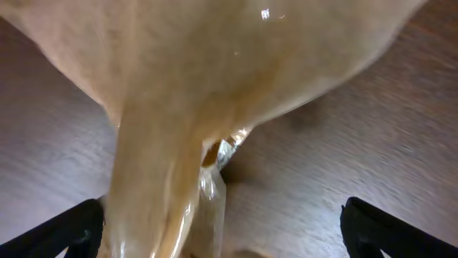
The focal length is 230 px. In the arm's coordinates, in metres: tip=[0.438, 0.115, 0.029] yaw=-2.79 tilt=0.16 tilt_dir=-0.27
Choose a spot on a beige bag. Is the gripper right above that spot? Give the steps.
Beige bag: pixel (195, 67)
Going straight down, the gripper lands at: (236, 167)
Gap right in the picture ≈ -0.018 m
Gap up in the picture ≈ 0.055 m
Picture right, in the arm's axes = (cos(yaw), sin(yaw)) = (cos(-2.79), sin(-2.79)) = (-0.939, -0.344)
Picture up, in the arm's axes = (-sin(yaw), cos(yaw)) = (0.344, -0.939)
Move = gap right * picture right + gap up * picture up = -0.018 * (-0.939, -0.344) + 0.055 * (0.344, -0.939) = (0.036, -0.045) m
New position = tip + move = (0.438, 0.115) + (0.036, -0.045) = (0.474, 0.070) m
Distance to move = sqrt(0.036^2 + (-0.045)^2) = 0.058 m
Lined up (within 0.02 m)? 0.058 >= 0.02, so no
